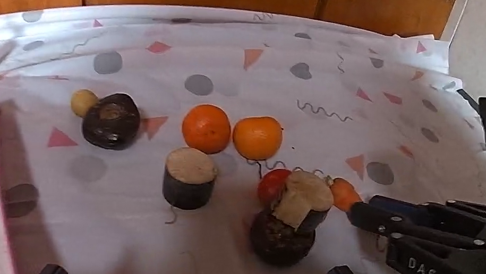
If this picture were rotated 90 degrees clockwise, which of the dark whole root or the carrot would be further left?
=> the carrot
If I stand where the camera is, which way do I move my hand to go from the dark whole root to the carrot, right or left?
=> right
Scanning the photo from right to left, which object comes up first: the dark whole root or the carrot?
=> the carrot
